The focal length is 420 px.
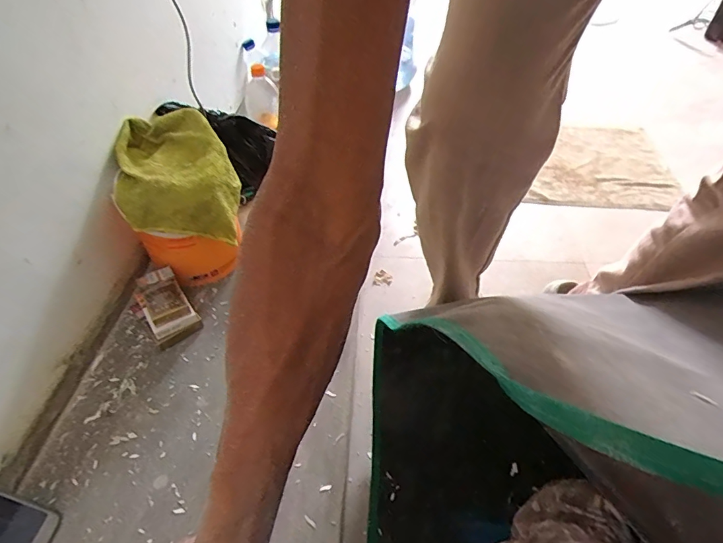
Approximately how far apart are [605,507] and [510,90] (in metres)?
0.396

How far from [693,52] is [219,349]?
77.39 inches

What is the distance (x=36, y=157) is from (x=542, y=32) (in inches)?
25.61

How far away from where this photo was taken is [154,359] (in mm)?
575

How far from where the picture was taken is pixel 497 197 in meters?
0.407

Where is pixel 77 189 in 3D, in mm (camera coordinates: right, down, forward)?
(-495, -143, 738)

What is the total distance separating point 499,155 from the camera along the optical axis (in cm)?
35.1

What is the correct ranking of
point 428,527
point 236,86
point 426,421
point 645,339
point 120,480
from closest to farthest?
point 645,339, point 120,480, point 428,527, point 426,421, point 236,86

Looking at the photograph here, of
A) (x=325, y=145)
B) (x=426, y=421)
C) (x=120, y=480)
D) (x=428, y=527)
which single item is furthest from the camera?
(x=426, y=421)

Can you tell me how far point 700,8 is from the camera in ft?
5.098

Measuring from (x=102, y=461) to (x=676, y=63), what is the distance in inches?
83.49

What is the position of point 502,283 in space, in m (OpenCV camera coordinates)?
(0.268, 0.024, 0.812)

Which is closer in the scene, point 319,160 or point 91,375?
point 319,160

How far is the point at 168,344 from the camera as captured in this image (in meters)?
0.590

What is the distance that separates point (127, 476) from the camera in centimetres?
46.5

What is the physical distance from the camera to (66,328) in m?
0.579

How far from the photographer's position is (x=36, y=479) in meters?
0.459

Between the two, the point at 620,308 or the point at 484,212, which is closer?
the point at 484,212

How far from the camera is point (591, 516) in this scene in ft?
1.318

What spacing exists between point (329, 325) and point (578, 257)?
0.718 m

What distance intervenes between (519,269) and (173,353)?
627 millimetres

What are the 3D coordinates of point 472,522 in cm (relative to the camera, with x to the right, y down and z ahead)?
(13.9, 31.4, 52.0)

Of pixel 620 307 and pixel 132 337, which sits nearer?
pixel 620 307
